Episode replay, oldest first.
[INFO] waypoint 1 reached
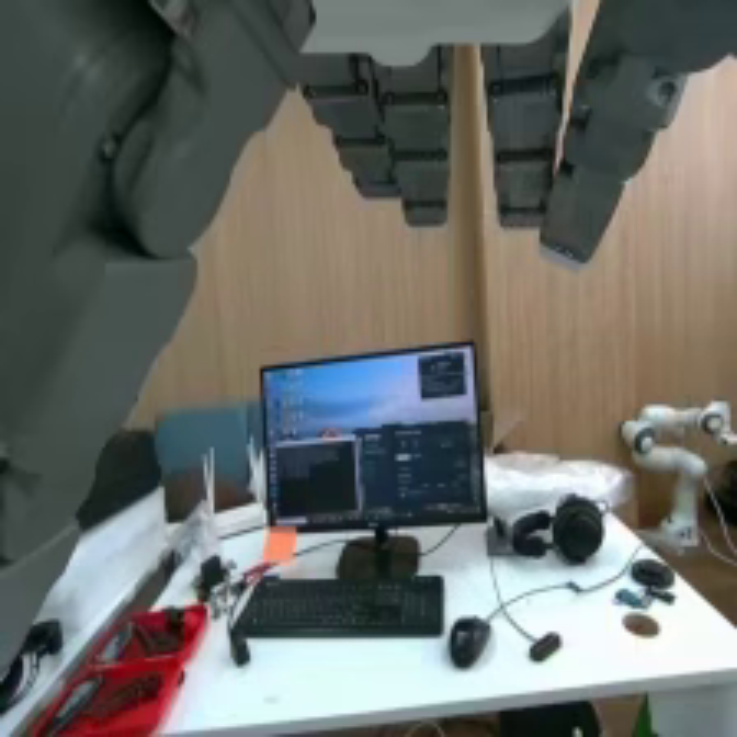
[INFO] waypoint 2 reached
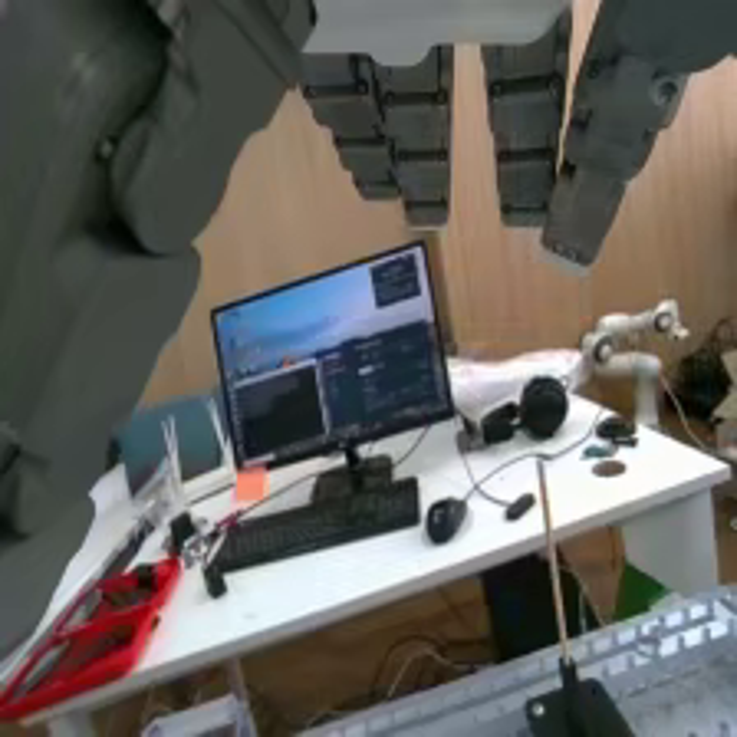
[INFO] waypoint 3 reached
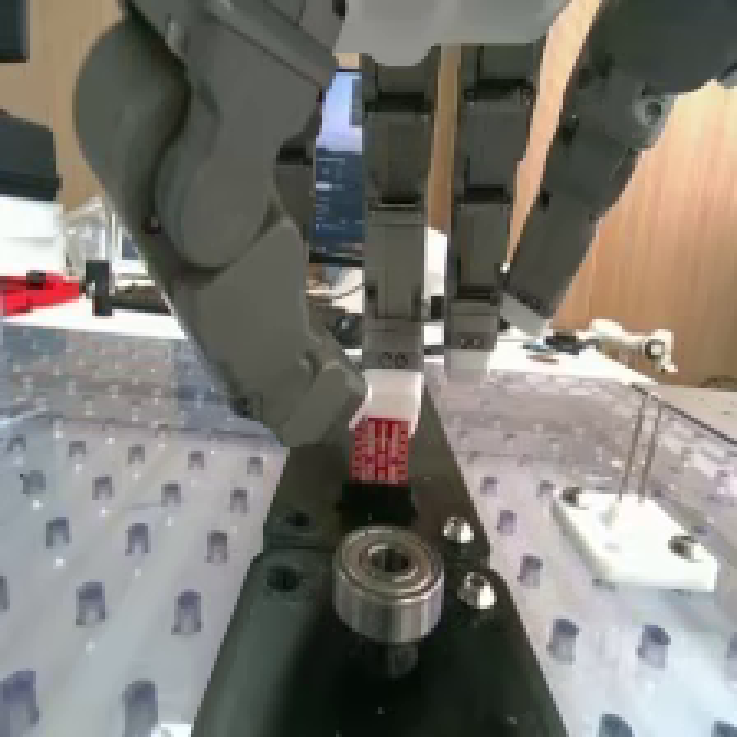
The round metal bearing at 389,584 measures 22 mm across.
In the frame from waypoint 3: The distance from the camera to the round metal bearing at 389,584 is 92 mm.
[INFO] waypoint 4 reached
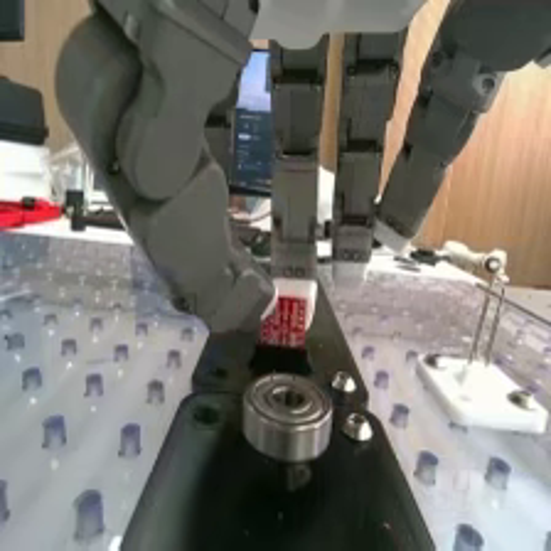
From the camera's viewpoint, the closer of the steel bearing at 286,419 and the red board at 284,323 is the steel bearing.
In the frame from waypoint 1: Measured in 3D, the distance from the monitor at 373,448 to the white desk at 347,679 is 406 mm.
